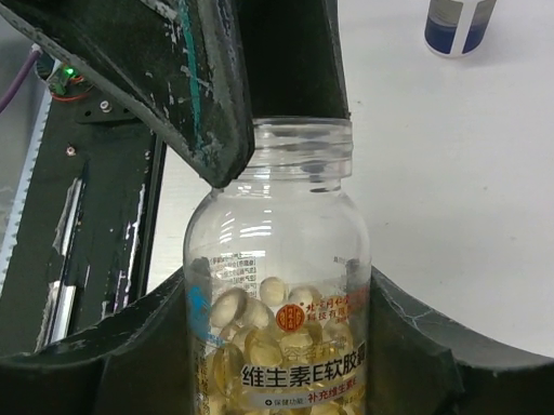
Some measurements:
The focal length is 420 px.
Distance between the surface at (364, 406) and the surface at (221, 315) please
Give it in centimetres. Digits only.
4.8
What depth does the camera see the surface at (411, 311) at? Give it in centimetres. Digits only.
9.5
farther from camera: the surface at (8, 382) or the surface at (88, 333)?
surface at (88, 333)
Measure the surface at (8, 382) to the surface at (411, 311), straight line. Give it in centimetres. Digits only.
7.9
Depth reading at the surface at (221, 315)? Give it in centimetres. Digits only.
9.6
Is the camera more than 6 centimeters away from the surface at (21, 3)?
yes
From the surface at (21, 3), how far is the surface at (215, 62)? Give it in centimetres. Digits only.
5.9
